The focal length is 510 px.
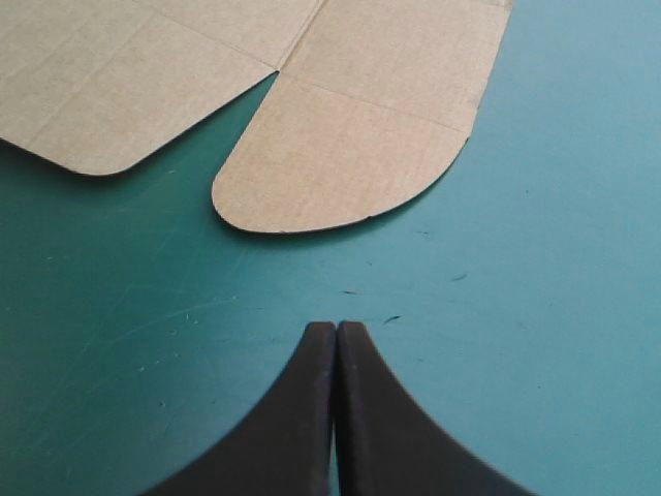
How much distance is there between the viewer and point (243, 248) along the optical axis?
0.201 meters

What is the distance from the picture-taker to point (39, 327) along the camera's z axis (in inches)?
7.07

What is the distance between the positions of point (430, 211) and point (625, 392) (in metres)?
0.096

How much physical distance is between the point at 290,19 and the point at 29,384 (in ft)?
0.680

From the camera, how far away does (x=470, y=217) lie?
8.49 inches

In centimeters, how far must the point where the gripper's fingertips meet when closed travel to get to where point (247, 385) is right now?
6.4

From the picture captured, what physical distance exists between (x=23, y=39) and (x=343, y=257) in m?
0.191

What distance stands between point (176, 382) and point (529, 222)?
0.153 metres

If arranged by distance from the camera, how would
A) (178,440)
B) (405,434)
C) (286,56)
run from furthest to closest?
(286,56)
(178,440)
(405,434)

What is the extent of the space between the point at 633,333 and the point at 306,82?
176 millimetres

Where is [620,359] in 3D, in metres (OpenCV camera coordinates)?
(0.106, 0.049, 0.188)

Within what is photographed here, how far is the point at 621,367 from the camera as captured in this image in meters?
0.186

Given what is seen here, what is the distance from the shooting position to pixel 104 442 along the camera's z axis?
16.2 centimetres

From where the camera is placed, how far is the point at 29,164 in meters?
0.215

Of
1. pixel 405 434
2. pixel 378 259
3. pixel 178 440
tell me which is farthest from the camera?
pixel 378 259

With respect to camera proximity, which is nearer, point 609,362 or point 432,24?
point 609,362

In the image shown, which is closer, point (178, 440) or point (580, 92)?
point (178, 440)

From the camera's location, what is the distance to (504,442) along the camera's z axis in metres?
0.170

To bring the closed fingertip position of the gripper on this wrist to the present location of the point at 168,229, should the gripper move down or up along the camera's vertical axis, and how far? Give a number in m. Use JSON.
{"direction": "up", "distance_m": 0.030}

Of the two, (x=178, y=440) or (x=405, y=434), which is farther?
(x=178, y=440)

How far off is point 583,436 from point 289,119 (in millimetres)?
171

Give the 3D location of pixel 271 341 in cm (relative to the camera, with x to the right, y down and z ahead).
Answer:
(-2.1, 4.2, 18.2)

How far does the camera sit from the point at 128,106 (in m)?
0.233

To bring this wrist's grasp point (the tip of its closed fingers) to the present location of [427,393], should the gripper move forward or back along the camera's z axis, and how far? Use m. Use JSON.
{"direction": "forward", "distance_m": 0.054}

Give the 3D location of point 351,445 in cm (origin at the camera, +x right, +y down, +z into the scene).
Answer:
(0.3, 3.2, 7.4)

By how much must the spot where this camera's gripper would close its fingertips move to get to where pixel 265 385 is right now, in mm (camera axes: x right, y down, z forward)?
(-23, 23, 52)

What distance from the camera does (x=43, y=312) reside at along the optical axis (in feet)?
0.599
